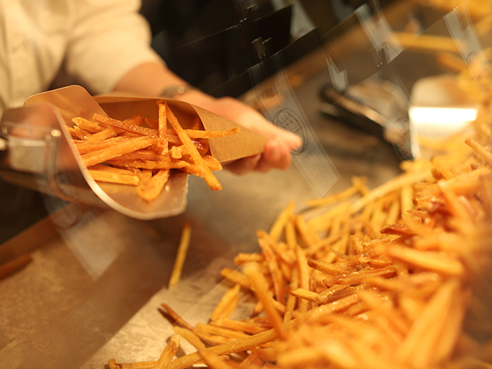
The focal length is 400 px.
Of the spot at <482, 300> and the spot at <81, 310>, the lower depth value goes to the spot at <482, 300>.
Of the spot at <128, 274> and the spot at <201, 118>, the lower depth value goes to the spot at <201, 118>.
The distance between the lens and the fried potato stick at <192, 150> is 34.0 centimeters.
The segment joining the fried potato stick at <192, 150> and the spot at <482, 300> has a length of 23.4 centimeters.
